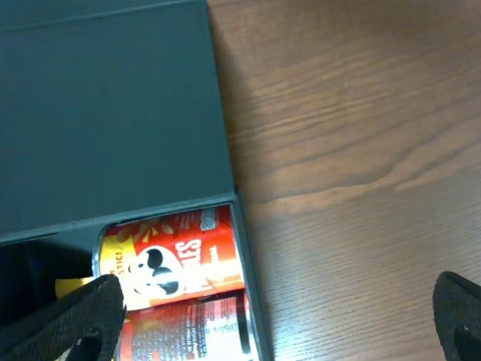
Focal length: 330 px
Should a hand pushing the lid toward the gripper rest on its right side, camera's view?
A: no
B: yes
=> A
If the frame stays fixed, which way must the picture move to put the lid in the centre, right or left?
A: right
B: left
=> A
